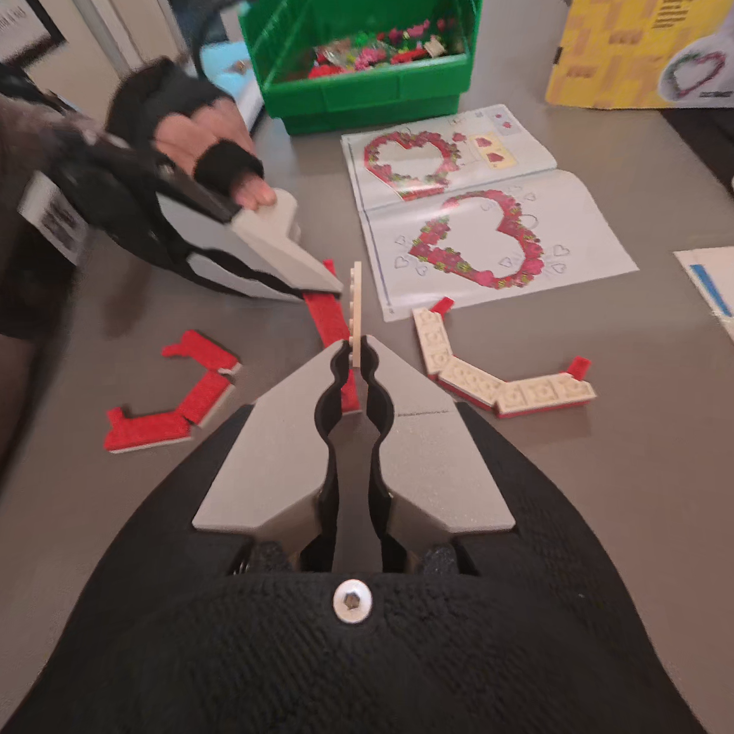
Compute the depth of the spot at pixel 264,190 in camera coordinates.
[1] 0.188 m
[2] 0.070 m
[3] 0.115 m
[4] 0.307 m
1

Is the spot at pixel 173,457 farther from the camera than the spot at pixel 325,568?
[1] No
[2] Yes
2

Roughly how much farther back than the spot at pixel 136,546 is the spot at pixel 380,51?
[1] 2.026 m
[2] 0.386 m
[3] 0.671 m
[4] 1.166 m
2

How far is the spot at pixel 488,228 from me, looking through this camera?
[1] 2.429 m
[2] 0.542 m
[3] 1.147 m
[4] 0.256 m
4

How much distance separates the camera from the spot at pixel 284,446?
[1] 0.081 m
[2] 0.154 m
1

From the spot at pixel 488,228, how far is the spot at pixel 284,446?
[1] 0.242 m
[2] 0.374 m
1

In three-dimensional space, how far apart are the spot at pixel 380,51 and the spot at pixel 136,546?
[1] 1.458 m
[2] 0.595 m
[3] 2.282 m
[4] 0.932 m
2

